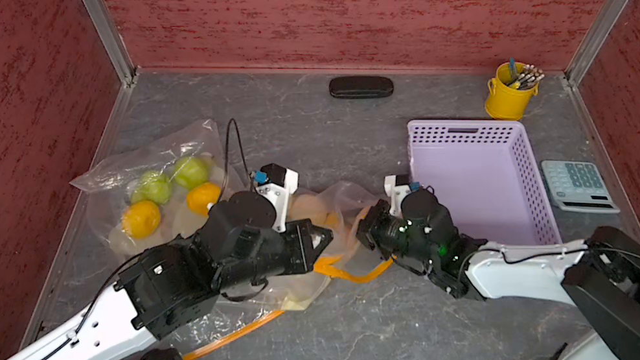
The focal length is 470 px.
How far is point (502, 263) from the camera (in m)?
0.601
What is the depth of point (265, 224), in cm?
51.1
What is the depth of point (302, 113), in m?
1.147
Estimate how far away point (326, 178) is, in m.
1.032
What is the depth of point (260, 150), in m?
1.081
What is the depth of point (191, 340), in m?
0.808
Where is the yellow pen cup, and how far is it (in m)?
(508, 95), 1.075 m
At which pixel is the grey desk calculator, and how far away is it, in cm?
(575, 186), 100.0 cm
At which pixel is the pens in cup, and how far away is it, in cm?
(522, 76), 99.7 cm
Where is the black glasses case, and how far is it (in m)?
(346, 85), 1.185 m
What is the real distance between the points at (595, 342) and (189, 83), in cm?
100.4
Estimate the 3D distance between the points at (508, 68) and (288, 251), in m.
0.744
